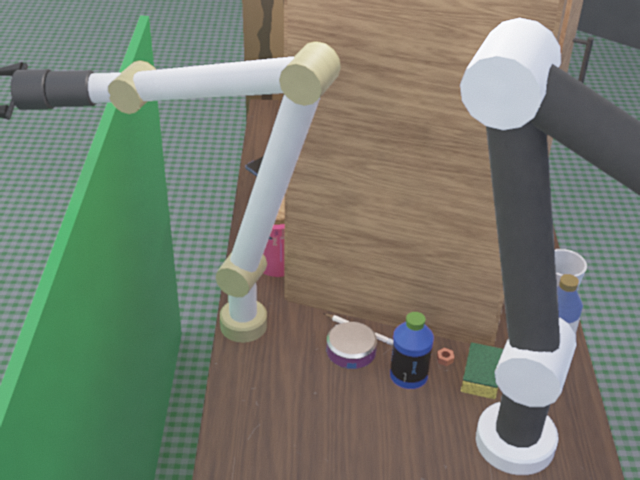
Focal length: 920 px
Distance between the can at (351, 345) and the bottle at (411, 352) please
0.12 metres
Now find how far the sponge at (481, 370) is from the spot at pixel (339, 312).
0.28 metres
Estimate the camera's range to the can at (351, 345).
1.55 metres
